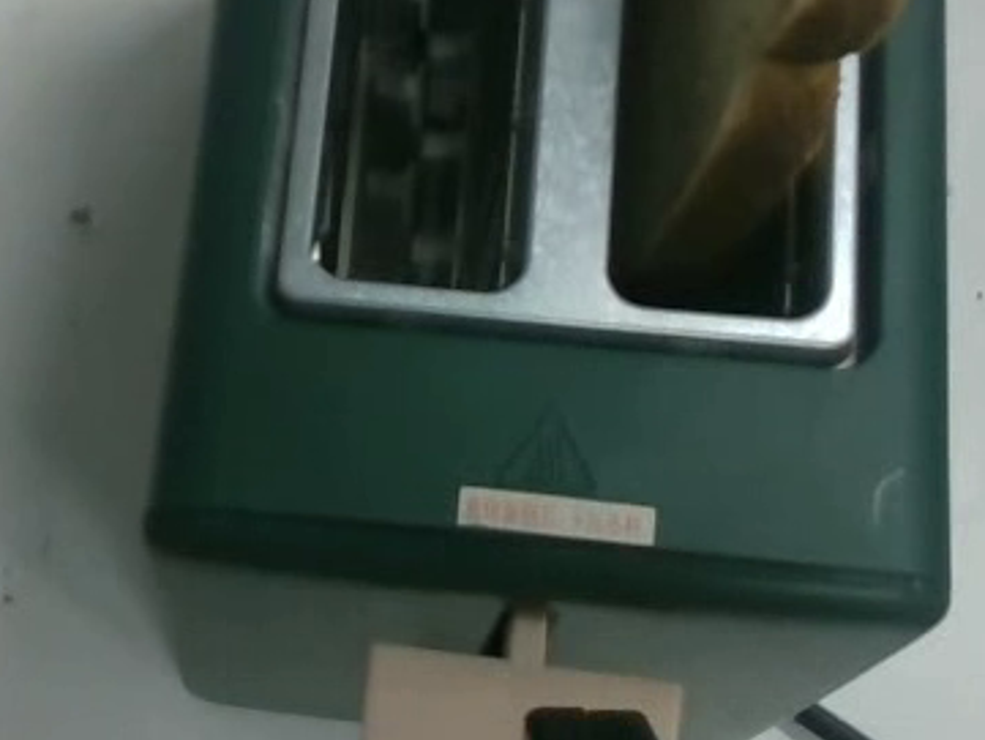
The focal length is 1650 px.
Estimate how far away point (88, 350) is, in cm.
42.9
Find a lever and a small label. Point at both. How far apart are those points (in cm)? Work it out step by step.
Lever: pixel (465, 738), depth ≈ 25.8 cm
Small label: pixel (557, 517), depth ≈ 25.2 cm
Difference in the image plane ≈ 3.7 cm
Depth difference = 25.8 − 25.2 = 0.6 cm
Total distance = √(difference in the image plane² + depth difference²) = √(3.7² + 0.6²) = 3.7 cm
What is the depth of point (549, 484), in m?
0.25
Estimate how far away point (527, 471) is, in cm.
25.4
